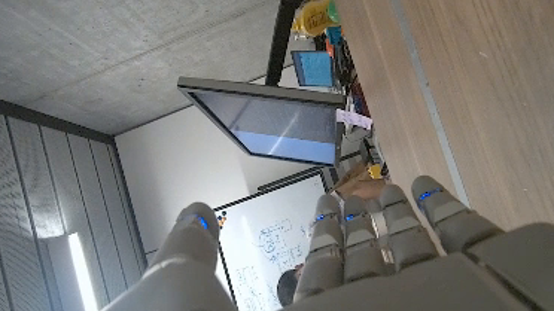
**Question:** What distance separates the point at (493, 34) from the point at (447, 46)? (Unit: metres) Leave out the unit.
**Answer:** 0.06

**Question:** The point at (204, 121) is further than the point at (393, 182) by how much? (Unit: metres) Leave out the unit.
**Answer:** 1.97

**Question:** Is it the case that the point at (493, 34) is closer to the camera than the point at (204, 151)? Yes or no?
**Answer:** yes

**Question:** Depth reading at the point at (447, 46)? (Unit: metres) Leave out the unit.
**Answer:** 0.26

